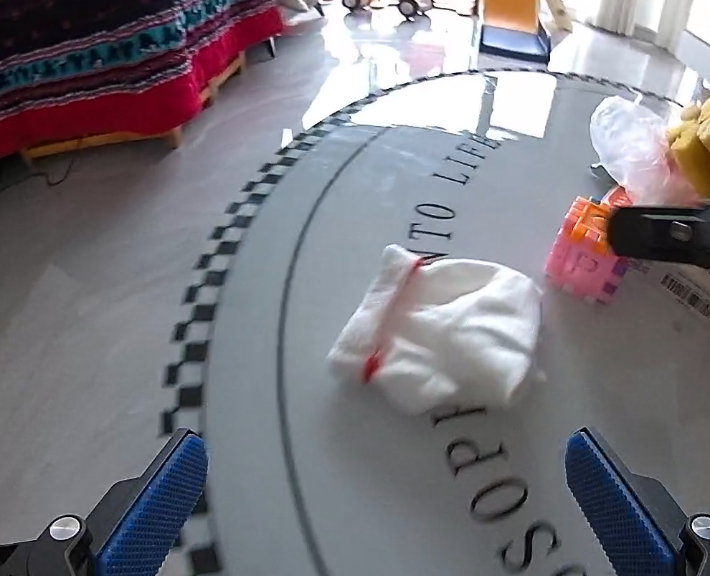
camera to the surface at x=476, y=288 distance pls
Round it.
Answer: approx. 19 centimetres
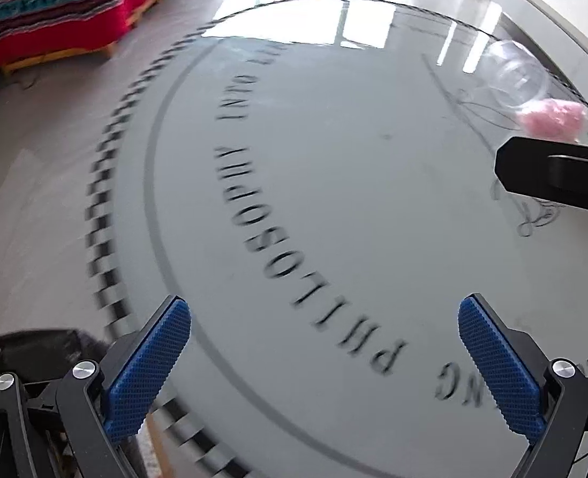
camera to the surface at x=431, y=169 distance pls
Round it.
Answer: approx. 27 centimetres
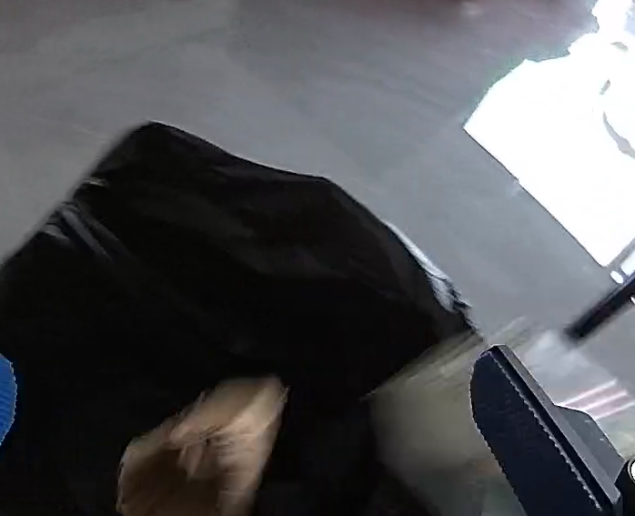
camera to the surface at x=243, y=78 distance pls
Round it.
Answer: approx. 87 centimetres
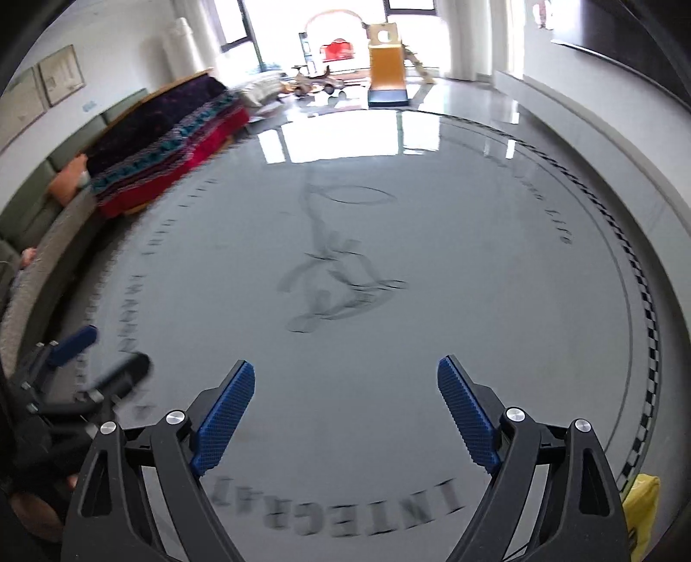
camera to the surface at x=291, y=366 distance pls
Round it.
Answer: approx. 17 centimetres
